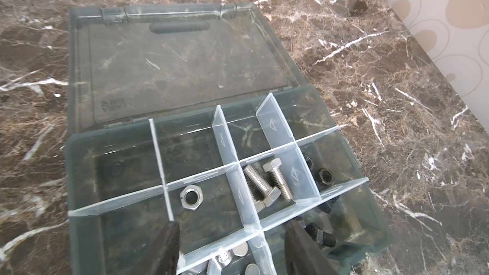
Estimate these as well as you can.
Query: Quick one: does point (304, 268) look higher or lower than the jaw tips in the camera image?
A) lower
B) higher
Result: A
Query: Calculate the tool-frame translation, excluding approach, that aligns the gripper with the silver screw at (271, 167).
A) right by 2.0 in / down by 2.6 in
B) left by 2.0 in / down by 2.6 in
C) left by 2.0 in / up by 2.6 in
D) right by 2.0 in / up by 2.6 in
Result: A
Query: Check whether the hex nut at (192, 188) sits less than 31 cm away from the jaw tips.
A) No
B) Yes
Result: B
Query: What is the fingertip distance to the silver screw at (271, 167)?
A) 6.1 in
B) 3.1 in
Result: A
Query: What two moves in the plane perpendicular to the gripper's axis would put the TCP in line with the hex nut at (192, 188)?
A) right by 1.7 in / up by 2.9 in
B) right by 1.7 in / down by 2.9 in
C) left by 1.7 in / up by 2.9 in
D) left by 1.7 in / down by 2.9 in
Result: D
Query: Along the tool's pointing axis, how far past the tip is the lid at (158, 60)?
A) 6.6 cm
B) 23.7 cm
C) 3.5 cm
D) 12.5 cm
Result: B
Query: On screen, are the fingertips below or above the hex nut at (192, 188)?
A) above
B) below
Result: B
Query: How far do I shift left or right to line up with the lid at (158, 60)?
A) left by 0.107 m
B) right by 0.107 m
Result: A
